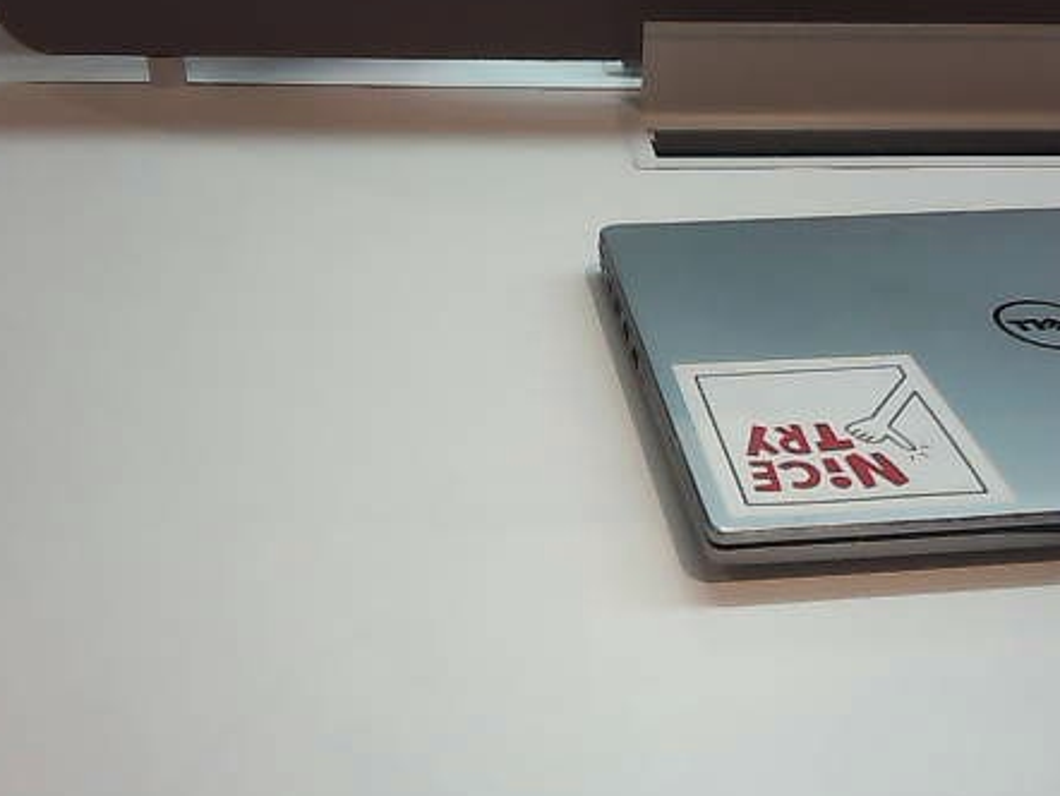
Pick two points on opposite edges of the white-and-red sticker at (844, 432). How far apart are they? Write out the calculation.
Real size ≈ 9.0 cm
Edges: (701, 438), (965, 428)
Size in pixels = sqrt((965 - 701)^2 + (438 - 428)^2) = 264 px
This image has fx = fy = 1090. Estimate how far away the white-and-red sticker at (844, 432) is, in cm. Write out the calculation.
Depth = focal length * real size / size in pixels = 1090 * 9.0 / 264 = 37.2 cm
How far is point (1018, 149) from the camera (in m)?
0.67
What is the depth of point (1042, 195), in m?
0.60
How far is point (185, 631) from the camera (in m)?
0.31
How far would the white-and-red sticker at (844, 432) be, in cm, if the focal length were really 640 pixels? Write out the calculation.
Depth = focal length * real size / size in pixels = 640 * 9.0 / 264 = 21.8 cm
